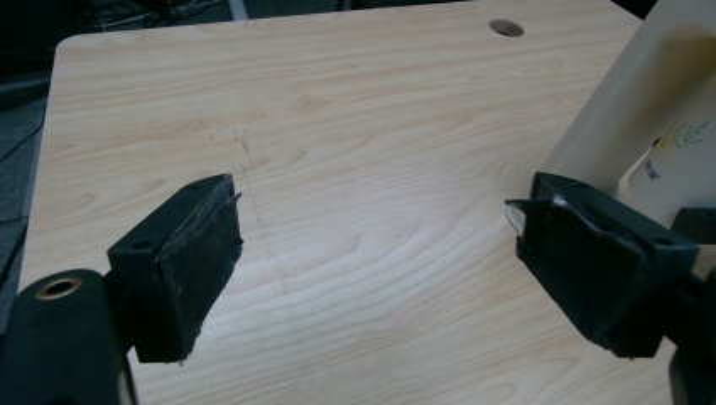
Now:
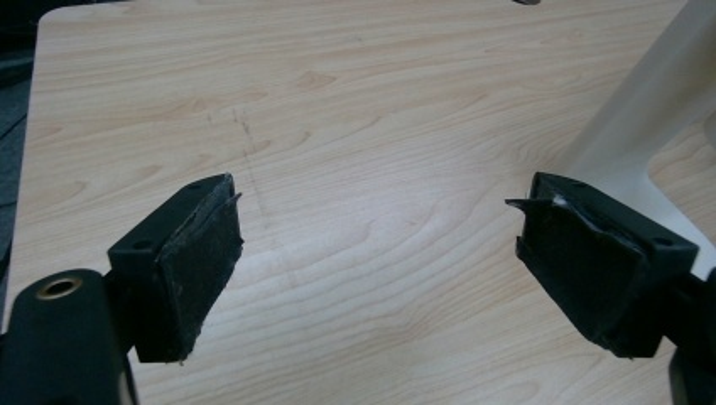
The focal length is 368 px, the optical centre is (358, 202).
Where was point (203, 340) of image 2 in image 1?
[201, 340]
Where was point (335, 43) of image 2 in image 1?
[330, 69]
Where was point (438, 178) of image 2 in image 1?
[424, 194]
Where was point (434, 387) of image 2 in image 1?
[417, 387]
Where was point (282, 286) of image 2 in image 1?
[276, 292]
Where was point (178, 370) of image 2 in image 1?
[176, 369]
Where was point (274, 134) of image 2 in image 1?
[271, 152]
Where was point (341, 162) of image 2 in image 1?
[334, 179]
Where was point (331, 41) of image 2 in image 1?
[327, 68]
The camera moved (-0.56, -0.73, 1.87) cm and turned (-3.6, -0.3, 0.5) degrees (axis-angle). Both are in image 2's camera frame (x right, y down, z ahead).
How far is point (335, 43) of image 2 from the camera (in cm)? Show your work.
Match in image 1: (330, 69)
Lens distortion: small
Corrected for the turn = (330, 69) rotated by (3.6, 0.3, -0.5) degrees = (330, 43)
Disparity in x = 330 − 335 = -5 px, too small to triangulate
Depth ≈ 37.8 cm
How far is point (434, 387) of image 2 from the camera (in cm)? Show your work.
Match in image 1: (417, 387)
Lens distortion: small
Corrected for the turn = (417, 387) rotated by (3.6, 0.3, -0.5) degrees = (419, 359)
Disparity in y = 359 − 387 = -28 px
Pixels from centre = 359 − 202 = 157 px
Depth = (focal length × move down − pixels from centre × move ahead) ÷ disparity = (368 × (-0.73) − 157 × 1.87) ÷ (-28) = (-268.64 − 293.59) ÷ (-28) = -562.23 ÷ (-28) = 20.1 cm
